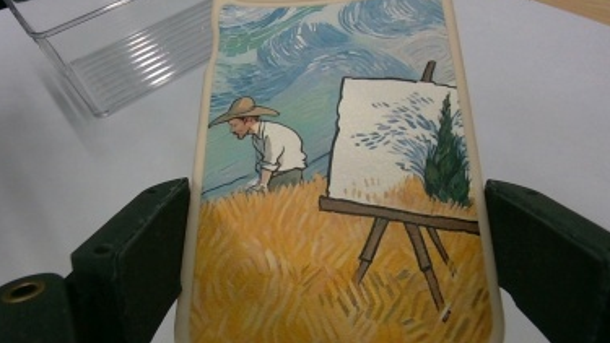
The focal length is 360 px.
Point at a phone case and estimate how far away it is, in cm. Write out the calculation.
Position in the image: (342, 225)
Edges: (194, 175), (480, 175)
Size in the image = 480 - 194 = 286 px
Real size: about 7.1 cm
Depth = focal length * real size / size in the image = 360 * 7.1 / 286 = 8.9 cm
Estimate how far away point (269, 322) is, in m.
0.08
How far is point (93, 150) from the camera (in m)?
0.26
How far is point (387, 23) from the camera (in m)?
0.10
